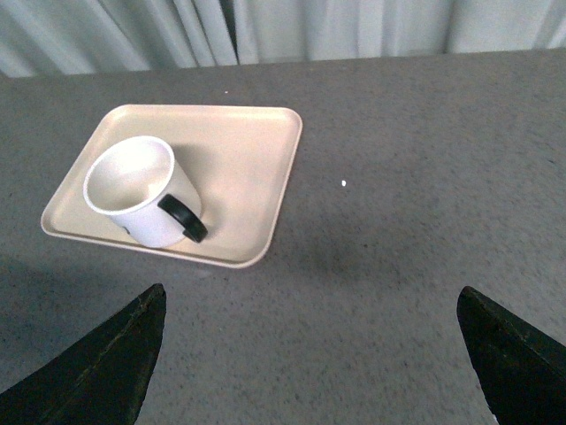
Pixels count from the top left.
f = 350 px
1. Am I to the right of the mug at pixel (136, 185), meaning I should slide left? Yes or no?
Yes
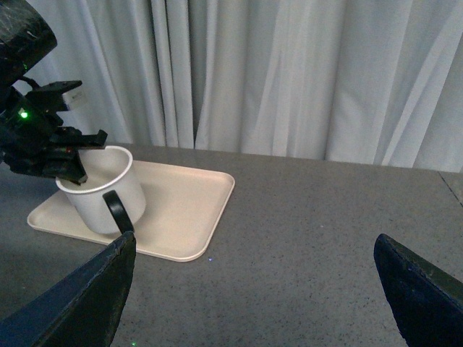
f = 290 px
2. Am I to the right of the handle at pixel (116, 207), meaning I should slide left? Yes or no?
Yes
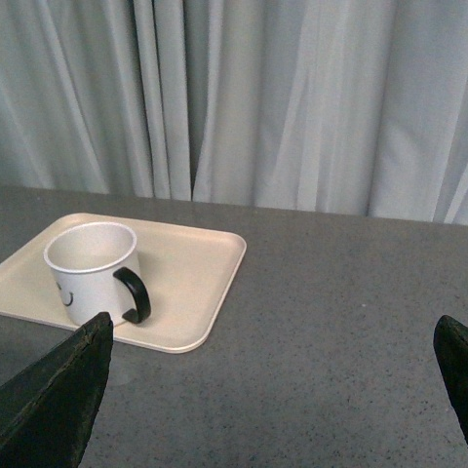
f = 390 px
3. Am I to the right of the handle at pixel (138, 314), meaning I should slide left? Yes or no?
Yes
